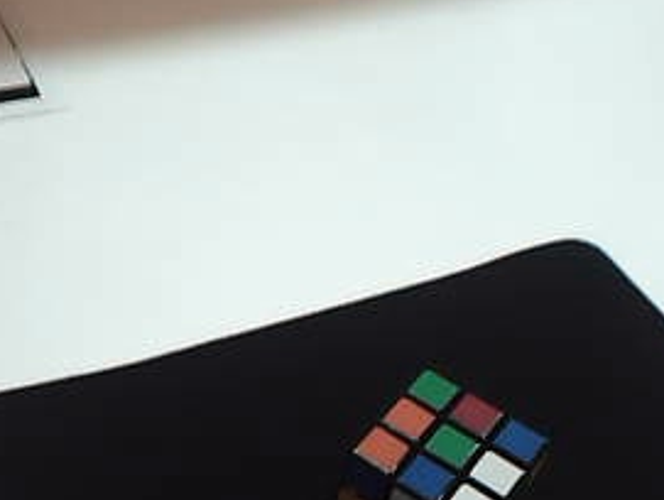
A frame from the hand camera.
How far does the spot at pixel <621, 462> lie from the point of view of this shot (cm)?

Estimated at 49.9 centimeters.

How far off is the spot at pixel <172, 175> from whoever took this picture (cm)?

60.2 centimeters or so.

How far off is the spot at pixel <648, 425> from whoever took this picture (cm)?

Its depth is about 51.8 centimeters.

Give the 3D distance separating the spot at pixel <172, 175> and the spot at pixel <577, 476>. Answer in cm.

roughly 26.4 centimeters

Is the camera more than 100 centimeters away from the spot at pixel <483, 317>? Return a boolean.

false

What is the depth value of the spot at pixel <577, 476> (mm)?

490 millimeters.

